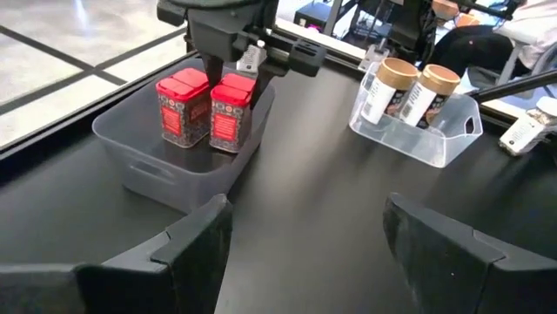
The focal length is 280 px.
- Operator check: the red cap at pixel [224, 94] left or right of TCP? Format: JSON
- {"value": "left"}
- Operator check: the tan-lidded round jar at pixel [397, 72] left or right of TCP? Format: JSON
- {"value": "right"}
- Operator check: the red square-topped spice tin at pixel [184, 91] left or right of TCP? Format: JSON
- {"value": "left"}
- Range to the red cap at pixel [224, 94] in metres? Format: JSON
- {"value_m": 0.329}
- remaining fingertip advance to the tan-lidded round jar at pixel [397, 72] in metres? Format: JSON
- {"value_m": 0.350}
